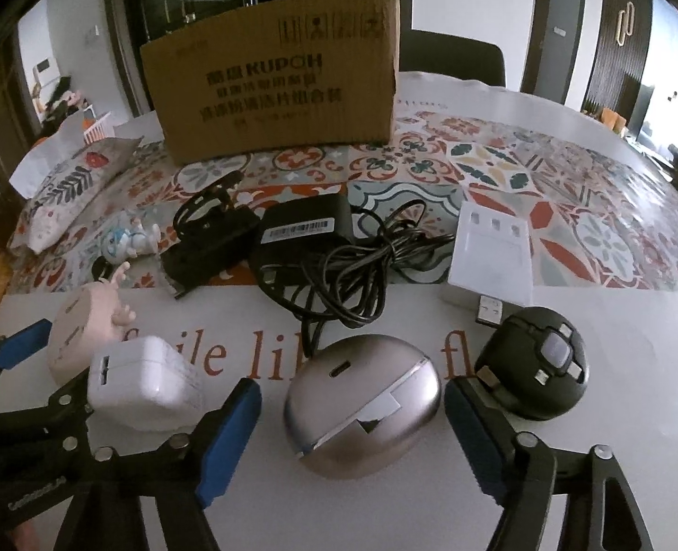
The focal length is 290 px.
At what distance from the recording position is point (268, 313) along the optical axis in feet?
0.492

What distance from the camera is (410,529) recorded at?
0.081m

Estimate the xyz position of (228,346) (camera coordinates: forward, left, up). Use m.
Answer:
(0.139, 0.057, -0.035)

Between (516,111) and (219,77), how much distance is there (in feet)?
1.500

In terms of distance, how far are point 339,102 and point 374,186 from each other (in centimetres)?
8.9

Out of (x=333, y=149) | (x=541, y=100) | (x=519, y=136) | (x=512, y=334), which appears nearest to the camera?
(x=512, y=334)

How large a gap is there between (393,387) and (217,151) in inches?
10.62

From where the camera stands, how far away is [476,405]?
3.24 inches

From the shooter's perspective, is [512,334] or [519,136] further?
[519,136]

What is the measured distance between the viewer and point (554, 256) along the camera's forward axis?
0.540 ft

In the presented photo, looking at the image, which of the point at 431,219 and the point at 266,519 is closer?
the point at 266,519

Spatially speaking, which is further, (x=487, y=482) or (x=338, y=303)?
(x=338, y=303)

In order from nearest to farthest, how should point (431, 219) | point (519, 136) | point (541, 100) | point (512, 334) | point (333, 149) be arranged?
point (512, 334) → point (431, 219) → point (333, 149) → point (519, 136) → point (541, 100)

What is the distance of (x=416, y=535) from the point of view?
7.9 cm

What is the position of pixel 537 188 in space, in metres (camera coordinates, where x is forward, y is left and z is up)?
(0.218, -0.183, 0.087)

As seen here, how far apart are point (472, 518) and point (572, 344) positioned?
3.47 inches

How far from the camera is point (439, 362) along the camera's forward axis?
0.415 ft

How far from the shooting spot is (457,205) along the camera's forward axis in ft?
0.651

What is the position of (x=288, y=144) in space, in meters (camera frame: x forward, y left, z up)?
(0.259, 0.049, 0.127)

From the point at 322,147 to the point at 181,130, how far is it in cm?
14.2

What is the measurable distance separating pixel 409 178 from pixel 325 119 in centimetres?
9.6

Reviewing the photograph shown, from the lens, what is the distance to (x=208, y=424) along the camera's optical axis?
2.99 inches

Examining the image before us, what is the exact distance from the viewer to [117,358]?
8.9 centimetres
